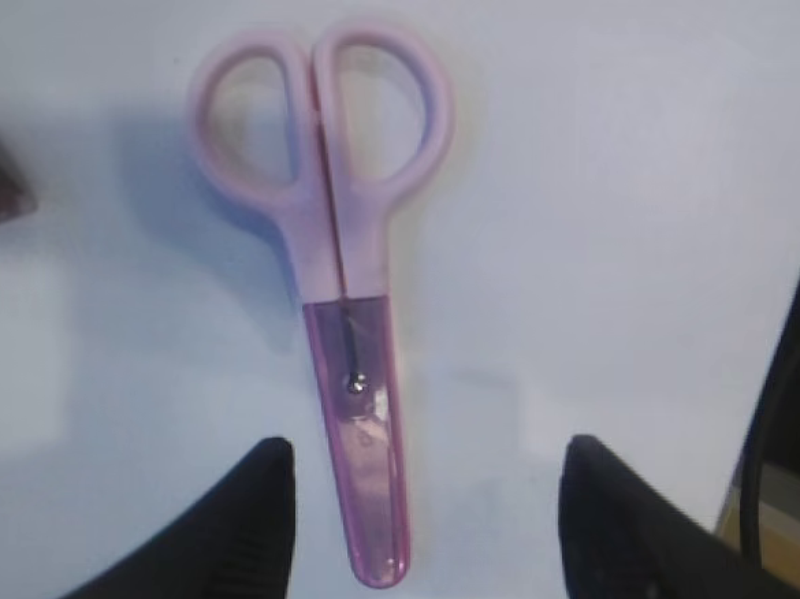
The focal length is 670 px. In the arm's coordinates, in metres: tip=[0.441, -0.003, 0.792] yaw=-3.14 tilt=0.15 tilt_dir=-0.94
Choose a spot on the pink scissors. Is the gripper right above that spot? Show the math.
Pink scissors: at (335, 274)
Going straight down, the gripper lands at: (438, 412)
Gap right in the picture ≈ -0.023 m
Gap up in the picture ≈ 0.032 m
Picture right, in the arm's axes = (cos(yaw), sin(yaw)) = (cos(-3.14), sin(-3.14)) = (-1.000, -0.002)
Picture up, in the arm's axes = (-sin(yaw), cos(yaw)) = (0.002, -1.000)
Move = gap right × picture right + gap up × picture up = -0.023 × (-1.000, -0.002) + 0.032 × (0.002, -1.000) = (0.023, -0.032) m
New position = tip + move = (0.441, -0.003) + (0.023, -0.032) = (0.464, -0.035) m
Distance to move = √(0.023² + (-0.032)²) = 0.039 m
Lined up (within 0.02 m)? 0.039 ≥ 0.02, so no
